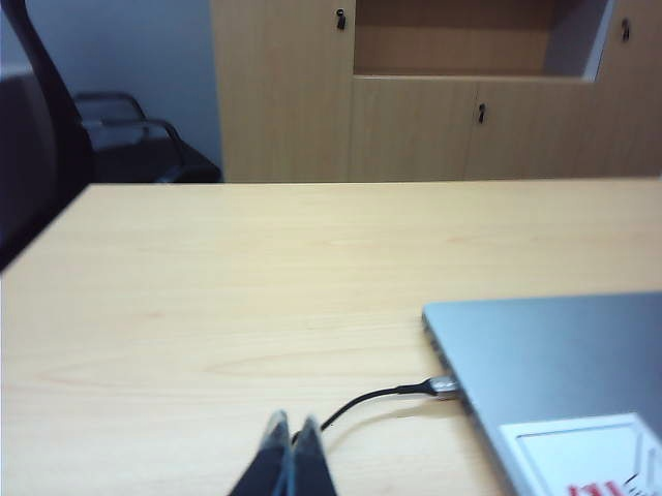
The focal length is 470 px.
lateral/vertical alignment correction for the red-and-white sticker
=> right 15.0 cm, down 15.1 cm
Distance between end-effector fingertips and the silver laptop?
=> roughly 28.3 cm
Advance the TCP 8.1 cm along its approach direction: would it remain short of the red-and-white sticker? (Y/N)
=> Y
